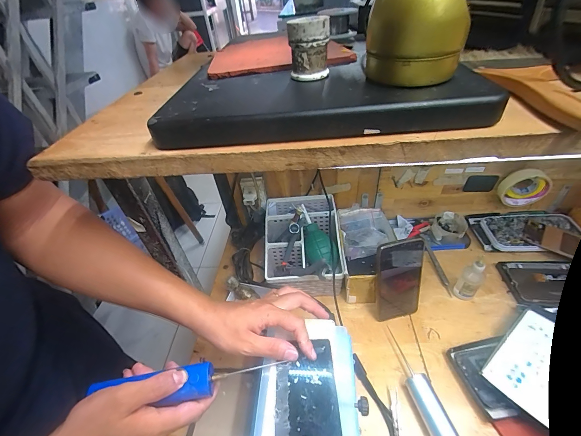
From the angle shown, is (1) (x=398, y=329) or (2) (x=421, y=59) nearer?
(2) (x=421, y=59)

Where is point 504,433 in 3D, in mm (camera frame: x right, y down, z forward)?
(280, 284, 355)

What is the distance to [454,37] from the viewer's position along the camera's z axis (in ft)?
0.556

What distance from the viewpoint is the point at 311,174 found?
1.933 ft

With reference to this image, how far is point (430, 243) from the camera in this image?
606mm

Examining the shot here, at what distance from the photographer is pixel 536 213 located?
59.2 centimetres

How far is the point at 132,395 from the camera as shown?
264 millimetres

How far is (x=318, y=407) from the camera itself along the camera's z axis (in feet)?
0.970

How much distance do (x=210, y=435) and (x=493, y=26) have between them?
2.119 ft

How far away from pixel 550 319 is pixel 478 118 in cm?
44.4

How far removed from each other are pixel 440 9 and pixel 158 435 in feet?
1.378

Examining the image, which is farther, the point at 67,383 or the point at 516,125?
the point at 67,383

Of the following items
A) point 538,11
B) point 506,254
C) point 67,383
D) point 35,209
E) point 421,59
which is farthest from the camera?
point 506,254

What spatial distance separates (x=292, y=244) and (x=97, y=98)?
2360 millimetres

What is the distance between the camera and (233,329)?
326 millimetres

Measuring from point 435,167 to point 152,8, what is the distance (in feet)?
7.798

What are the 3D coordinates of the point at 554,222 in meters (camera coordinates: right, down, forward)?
(0.549, 0.009, 0.562)

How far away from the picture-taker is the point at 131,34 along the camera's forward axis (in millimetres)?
1928

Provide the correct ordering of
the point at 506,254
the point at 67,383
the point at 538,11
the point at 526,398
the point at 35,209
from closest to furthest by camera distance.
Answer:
1. the point at 538,11
2. the point at 35,209
3. the point at 526,398
4. the point at 67,383
5. the point at 506,254

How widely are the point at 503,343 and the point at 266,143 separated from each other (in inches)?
18.98

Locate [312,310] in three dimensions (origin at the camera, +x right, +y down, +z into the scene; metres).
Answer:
(0.030, 0.129, 0.377)

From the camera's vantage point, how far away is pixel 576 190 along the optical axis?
55.7 centimetres

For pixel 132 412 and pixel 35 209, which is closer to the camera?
pixel 132 412
